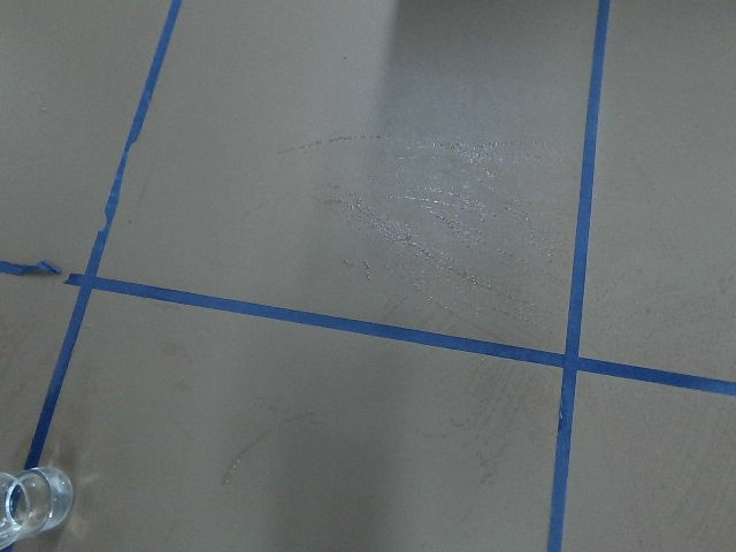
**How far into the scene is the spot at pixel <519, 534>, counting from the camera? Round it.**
39 cm

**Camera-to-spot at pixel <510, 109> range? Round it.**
47 cm

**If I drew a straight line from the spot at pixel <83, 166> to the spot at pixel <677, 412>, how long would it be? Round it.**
53 cm

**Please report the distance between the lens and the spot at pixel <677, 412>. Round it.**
40 cm

